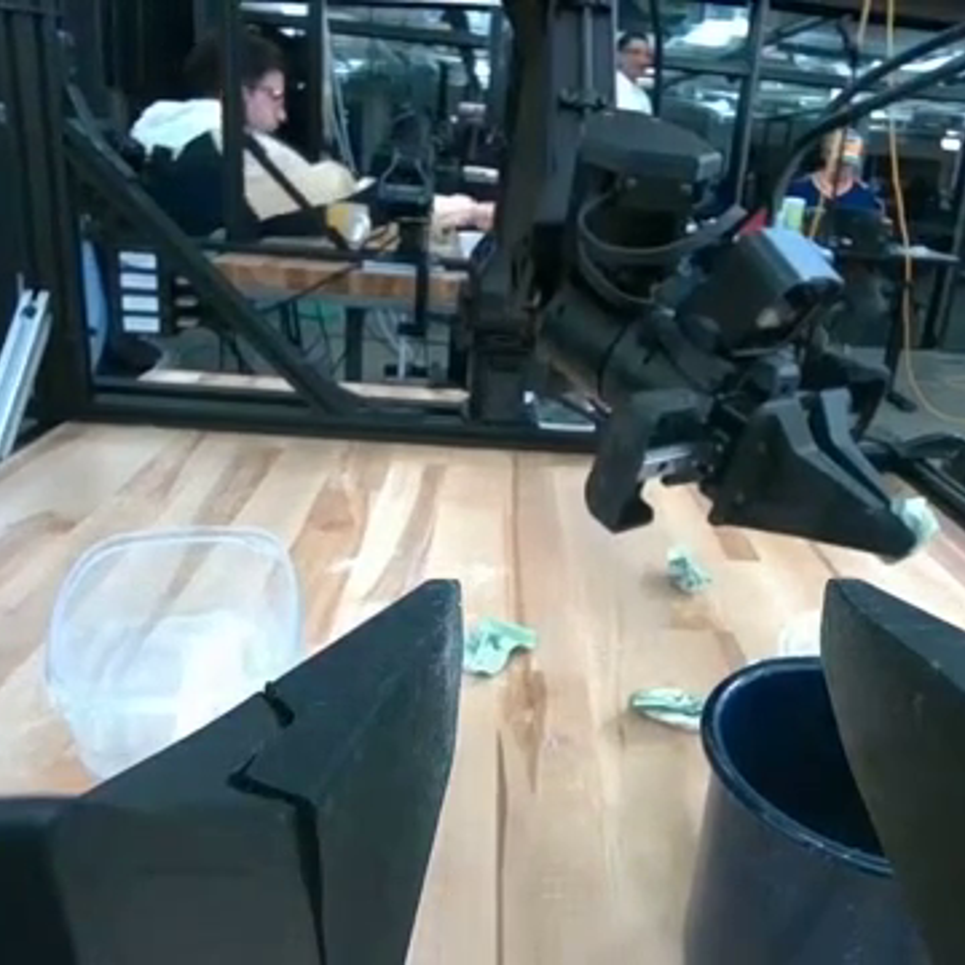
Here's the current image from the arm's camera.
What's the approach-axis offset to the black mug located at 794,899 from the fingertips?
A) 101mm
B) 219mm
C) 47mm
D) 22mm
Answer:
C
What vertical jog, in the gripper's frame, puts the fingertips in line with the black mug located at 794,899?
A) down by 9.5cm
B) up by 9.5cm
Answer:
A
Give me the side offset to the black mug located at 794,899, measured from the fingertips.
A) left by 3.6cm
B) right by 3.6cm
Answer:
B
